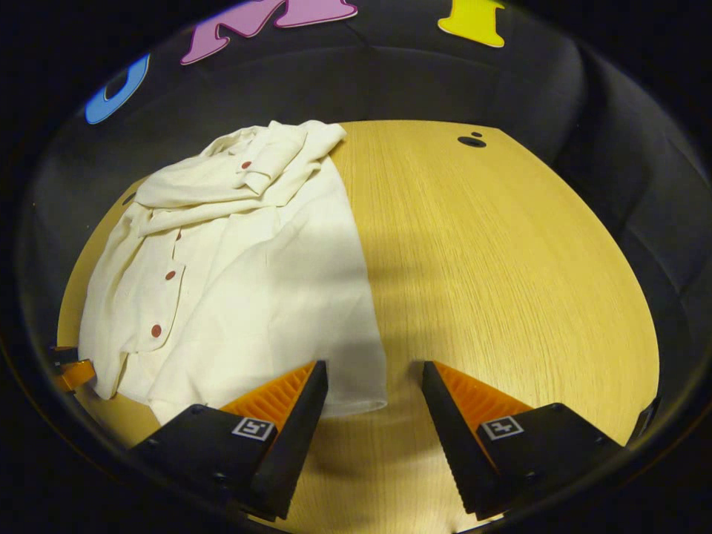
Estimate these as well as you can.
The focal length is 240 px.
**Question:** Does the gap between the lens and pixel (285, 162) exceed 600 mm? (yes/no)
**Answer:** No

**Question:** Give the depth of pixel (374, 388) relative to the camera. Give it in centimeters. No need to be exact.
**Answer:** About 13 cm

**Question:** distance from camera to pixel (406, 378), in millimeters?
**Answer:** About 135 mm

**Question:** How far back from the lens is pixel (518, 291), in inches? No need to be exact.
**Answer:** About 6 in

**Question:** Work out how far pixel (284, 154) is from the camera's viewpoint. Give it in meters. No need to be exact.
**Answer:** About 0.27 m

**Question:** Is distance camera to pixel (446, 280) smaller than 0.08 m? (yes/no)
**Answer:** No

